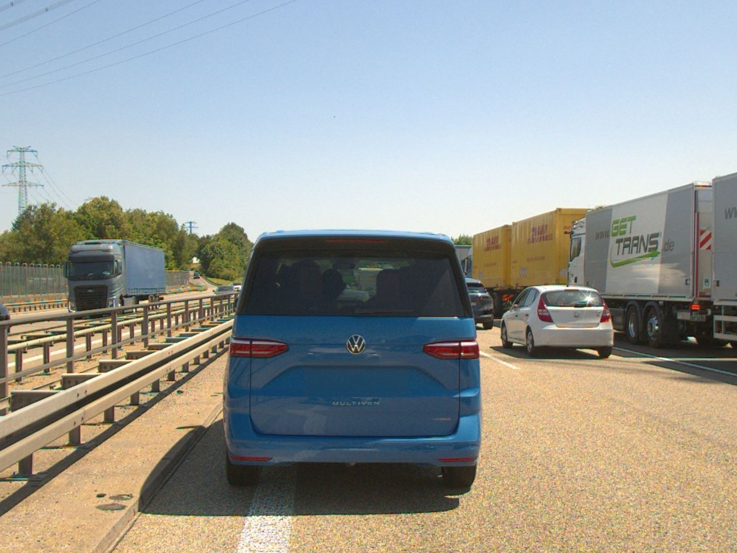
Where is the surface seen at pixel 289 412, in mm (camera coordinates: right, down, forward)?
(-531, 871, 6309)

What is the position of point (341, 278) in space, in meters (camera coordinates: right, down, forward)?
(-0.20, 0.02, 6.86)

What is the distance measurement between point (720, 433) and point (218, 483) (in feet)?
18.4

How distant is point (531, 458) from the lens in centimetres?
826

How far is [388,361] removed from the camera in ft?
20.8

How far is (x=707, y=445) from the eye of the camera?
9.13m

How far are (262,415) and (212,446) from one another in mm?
2564

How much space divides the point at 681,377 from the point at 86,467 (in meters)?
11.0

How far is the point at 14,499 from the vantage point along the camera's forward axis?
6161mm

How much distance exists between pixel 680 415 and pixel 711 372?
228 inches

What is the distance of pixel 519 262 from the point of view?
3898 cm

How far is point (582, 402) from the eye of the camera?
12.3 m

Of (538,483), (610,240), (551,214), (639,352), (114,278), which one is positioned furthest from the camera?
(114,278)

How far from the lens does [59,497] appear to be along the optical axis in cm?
624

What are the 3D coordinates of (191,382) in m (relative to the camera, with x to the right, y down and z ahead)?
(-2.52, 1.45, 13.39)

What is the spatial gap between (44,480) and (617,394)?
8.77 metres

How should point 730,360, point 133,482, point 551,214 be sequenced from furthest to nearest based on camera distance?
point 551,214, point 730,360, point 133,482

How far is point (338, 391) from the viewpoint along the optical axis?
20.7 ft

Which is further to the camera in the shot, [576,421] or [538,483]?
[576,421]

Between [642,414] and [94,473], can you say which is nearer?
[94,473]

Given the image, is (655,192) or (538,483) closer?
(538,483)

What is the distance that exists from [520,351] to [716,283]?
4412 millimetres

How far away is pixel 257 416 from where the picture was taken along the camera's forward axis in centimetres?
632
